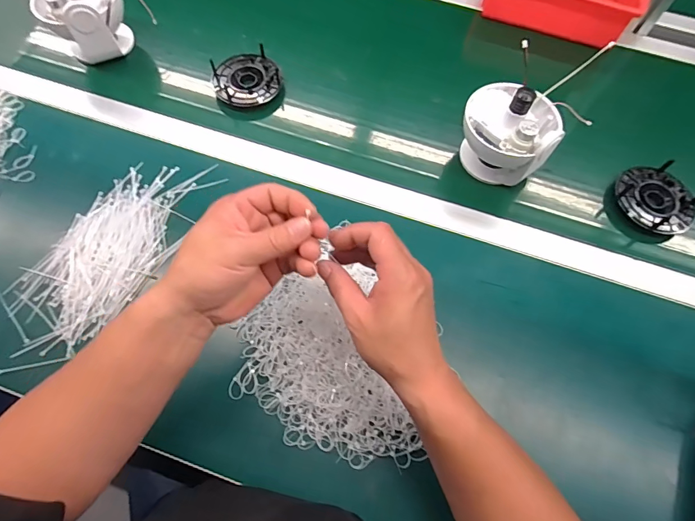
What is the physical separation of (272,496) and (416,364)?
0.703 ft

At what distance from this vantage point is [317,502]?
0.379 meters

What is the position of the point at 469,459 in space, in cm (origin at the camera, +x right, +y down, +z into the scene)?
(8.8, 14.4, 28.6)

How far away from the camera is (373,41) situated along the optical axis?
2.555ft

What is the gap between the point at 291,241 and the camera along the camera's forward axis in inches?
11.93

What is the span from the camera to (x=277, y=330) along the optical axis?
434 millimetres

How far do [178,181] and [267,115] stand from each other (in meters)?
0.165

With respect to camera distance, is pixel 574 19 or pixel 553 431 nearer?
pixel 553 431

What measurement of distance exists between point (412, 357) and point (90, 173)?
48.3 centimetres

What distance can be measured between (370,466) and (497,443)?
149 millimetres

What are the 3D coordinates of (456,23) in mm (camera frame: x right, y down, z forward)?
(200, -434, 725)

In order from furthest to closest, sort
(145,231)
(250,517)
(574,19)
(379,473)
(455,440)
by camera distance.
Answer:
(574,19) > (145,231) > (379,473) > (250,517) > (455,440)

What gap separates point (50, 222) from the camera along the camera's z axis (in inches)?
19.51

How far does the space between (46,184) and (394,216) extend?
45.4 cm

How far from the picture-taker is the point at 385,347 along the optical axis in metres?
0.292

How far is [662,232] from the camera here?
492 millimetres

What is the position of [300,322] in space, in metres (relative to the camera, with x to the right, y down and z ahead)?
(-0.051, 0.068, 0.431)

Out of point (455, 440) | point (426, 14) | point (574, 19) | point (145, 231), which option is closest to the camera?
point (455, 440)

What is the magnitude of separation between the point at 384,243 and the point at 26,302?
430mm

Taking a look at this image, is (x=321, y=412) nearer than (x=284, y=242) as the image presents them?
No

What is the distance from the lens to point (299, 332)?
424 millimetres

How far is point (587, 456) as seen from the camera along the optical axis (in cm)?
40.7
